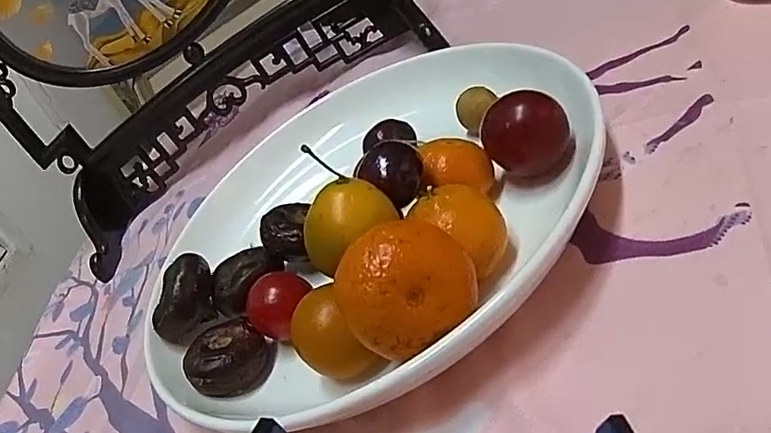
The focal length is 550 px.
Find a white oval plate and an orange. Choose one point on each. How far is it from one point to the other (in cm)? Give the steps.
White oval plate: pixel (415, 90), depth ≈ 33.1 cm
Orange: pixel (406, 284), depth ≈ 16.5 cm
Offset in the image plane ≈ 12.3 cm
Depth offset = 33.1 - 16.5 = 16.6 cm
Straight-line distance = √(offset in the image plane² + depth offset²) = √(12.3² + 16.6²) = 20.7 cm
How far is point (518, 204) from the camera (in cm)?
23.7
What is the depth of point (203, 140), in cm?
55.0
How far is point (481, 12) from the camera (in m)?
0.442
